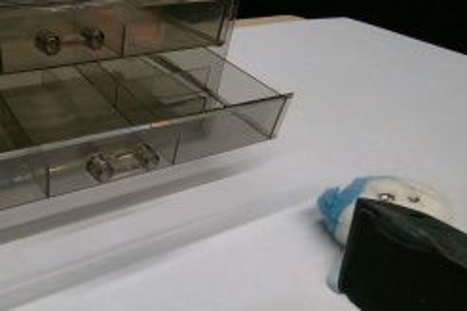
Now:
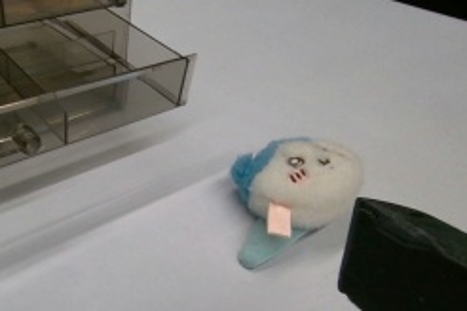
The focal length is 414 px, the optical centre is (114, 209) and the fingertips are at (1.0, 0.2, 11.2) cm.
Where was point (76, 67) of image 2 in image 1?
[166, 98]
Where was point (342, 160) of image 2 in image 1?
[432, 199]
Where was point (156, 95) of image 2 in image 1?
[248, 128]
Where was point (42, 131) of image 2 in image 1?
[157, 151]
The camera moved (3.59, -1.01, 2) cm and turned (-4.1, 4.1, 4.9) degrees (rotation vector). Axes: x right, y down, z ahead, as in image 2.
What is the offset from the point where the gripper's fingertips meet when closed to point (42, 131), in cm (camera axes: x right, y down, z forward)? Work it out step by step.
Match in image 1: (157, 151)
Lens distortion: small
Corrected for the turn = (157, 151) rotated by (4.1, -4.1, -4.9) degrees = (121, 119)
Shift in x = 121 - 42 = 79 px
Pixels from centre = 121 - 114 = 7 px
Depth = (focal length * move right - pixels from centre * move ahead) / shift = (414 * 3.59 - 7 * 2) / 79 = (1486.26 - 14) / 79 = 1472.26 / 79 = 18.6 cm
Right of the camera = (x - centre x) * depth / focal length = (42 - 114) * 18.6 / 414 = -3.2 cm
Down from the camera = (y - centre y) * depth / focal length = (131 - 209) * 18.6 / 414 = -3.5 cm
From the fingertips = (right, down, depth) - fingertips = (-3.2, -3.5, 18.6) - (1.0, 0.2, 11.2) = (-4.2, -3.7, 7.4) cm
If I closed now, would that point be between the fingertips? no
